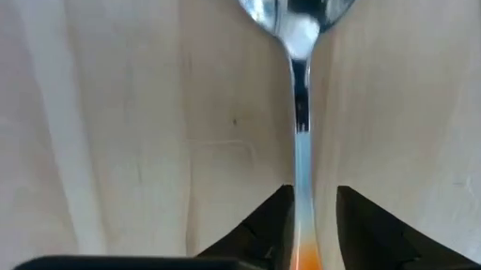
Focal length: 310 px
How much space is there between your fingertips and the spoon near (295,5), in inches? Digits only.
2.6
